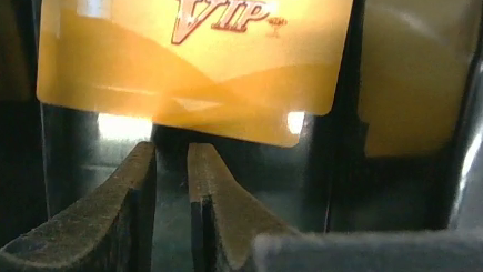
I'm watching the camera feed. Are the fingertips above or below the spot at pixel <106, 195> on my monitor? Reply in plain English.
In the image, the fingertips are above the spot at pixel <106, 195>.
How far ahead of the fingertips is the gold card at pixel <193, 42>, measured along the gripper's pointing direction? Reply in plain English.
The axial distance from the jaws to the gold card at pixel <193, 42> is 0.022 meters.
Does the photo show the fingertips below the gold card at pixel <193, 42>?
Yes.
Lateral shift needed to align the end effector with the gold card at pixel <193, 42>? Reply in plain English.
For the fingers to line up with the gold card at pixel <193, 42>, the hand should shift 0.006 meters right.
